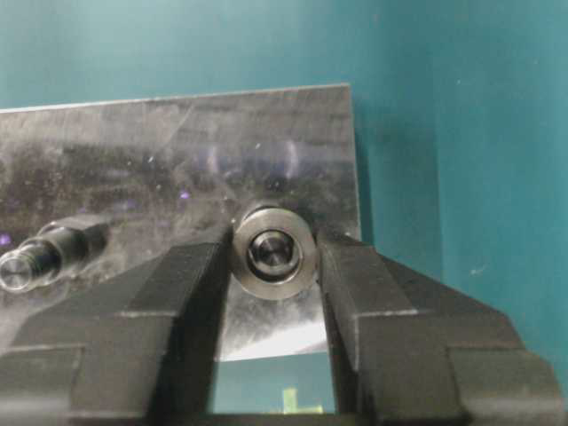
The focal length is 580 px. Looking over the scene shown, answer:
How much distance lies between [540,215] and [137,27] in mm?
181

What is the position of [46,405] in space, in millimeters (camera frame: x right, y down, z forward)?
(-32, 25, 79)

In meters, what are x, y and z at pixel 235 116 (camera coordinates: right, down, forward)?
(-0.016, -0.037, 0.206)

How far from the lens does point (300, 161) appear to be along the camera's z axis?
0.209 m

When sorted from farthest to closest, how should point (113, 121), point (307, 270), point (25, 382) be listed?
point (113, 121) > point (307, 270) > point (25, 382)

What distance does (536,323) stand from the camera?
0.816 ft

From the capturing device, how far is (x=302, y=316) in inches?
8.52

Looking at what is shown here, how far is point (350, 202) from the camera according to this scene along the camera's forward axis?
8.32 inches

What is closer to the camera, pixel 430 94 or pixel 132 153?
pixel 132 153

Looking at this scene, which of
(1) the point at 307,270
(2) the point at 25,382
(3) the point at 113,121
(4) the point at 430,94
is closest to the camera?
(2) the point at 25,382

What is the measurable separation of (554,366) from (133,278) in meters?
0.212

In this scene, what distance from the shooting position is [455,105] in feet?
0.771

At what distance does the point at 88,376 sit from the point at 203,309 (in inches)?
1.68

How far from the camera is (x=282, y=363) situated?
0.244m

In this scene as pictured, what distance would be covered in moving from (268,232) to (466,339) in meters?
0.076

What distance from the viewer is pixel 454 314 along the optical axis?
90mm

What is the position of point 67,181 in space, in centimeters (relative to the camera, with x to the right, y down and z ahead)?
(-7.5, -1.4, 20.5)

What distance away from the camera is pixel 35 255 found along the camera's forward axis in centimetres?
16.0

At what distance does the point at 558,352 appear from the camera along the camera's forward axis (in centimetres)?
25.1

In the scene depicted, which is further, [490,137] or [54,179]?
[490,137]

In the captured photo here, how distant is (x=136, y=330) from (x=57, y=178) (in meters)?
0.136

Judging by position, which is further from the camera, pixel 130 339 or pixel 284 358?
pixel 284 358

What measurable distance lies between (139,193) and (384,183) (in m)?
0.098
